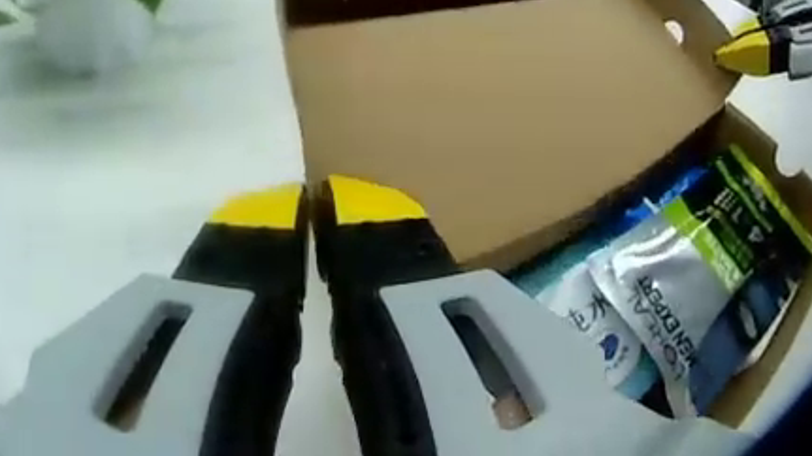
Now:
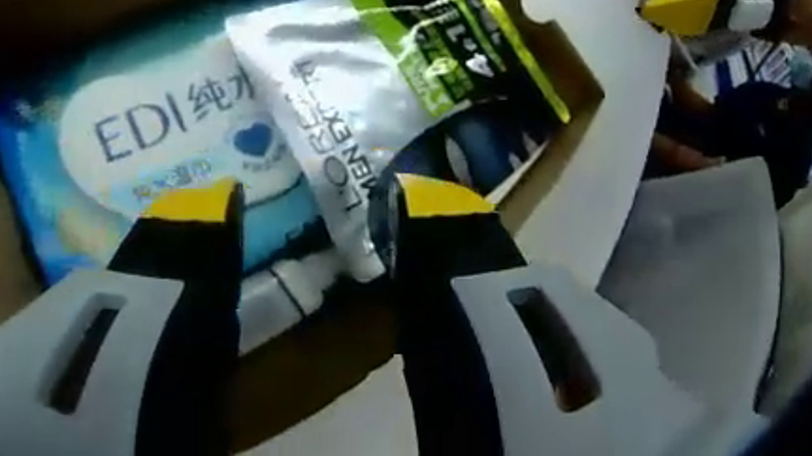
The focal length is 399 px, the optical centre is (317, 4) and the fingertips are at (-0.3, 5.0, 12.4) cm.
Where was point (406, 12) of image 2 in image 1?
[705, 213]
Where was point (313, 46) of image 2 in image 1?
[648, 262]
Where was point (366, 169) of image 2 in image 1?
[689, 346]
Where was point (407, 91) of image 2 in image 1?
[714, 277]
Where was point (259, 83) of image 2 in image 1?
[613, 305]
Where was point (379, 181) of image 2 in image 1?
[697, 352]
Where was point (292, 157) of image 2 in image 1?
[638, 353]
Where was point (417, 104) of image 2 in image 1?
[720, 286]
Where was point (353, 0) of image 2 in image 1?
[668, 216]
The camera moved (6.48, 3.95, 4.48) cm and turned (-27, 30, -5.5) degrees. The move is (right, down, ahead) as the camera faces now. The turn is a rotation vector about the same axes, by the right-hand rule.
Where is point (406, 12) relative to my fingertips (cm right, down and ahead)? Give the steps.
Same point in image 1: (705, 213)
Lens distortion: too large to triangulate
Depth by eye ≈ 19.8 cm
Right of the camera = (x − centre x) × depth ÷ focal length = (406 − 317) × 19.8 ÷ 399 = 4.4 cm
Down from the camera = (y − centre y) × depth ÷ focal length = (12 − 4) × 19.8 ÷ 399 = 0.4 cm
From the fingertips = (right, down, depth) − fingertips = (4.4, 0.4, 19.8) − (-0.3, 5.0, 12.4) = (4.7, -4.6, 7.4) cm
Between the fingers? no
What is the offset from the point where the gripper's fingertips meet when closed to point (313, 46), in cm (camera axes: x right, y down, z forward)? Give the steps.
Same point in image 1: (648, 262)
Lens distortion: too large to triangulate
Depth by eye ≈ 17.0 cm
Right of the camera = (x − centre x) × depth ÷ focal length = (313 − 317) × 17.0 ÷ 399 = -0.2 cm
Down from the camera = (y − centre y) × depth ÷ focal length = (46 − 4) × 17.0 ÷ 399 = 1.8 cm
From the fingertips = (right, down, depth) − fingertips = (-0.2, 1.8, 17.0) − (-0.3, 5.0, 12.4) = (0.1, -3.2, 4.6) cm
Between the fingers? no
